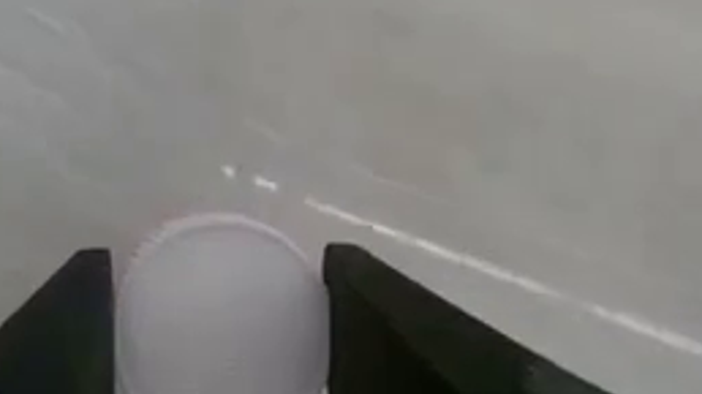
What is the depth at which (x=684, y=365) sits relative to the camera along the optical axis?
19.8cm

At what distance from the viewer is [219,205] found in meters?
0.177

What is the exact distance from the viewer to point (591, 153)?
0.196m

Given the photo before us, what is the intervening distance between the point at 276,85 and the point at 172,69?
0.021 meters

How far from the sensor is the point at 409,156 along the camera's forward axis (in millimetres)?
187

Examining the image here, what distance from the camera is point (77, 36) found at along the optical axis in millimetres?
172

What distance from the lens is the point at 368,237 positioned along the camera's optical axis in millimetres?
184

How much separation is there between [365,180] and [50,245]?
65 mm

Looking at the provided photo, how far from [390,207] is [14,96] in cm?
8.0

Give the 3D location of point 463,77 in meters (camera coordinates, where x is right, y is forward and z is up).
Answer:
(0.022, 0.191, 0.025)

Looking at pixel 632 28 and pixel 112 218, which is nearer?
pixel 112 218

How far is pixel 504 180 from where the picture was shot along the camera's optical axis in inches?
7.54

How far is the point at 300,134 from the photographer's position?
18.2 cm

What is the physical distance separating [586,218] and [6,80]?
12.2 centimetres

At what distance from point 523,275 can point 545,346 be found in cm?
1.5

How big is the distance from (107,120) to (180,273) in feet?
0.284

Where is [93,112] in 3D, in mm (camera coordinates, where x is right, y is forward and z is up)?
(-52, 172, 17)

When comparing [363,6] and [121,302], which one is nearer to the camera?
[121,302]

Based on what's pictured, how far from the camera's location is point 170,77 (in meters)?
0.176

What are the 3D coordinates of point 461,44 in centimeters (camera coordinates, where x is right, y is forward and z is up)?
(2.2, 19.1, 3.2)

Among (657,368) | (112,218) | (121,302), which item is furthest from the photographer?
(657,368)

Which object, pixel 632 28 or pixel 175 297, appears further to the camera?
pixel 632 28

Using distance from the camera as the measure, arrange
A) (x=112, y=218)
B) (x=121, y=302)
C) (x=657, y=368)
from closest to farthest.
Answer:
1. (x=121, y=302)
2. (x=112, y=218)
3. (x=657, y=368)
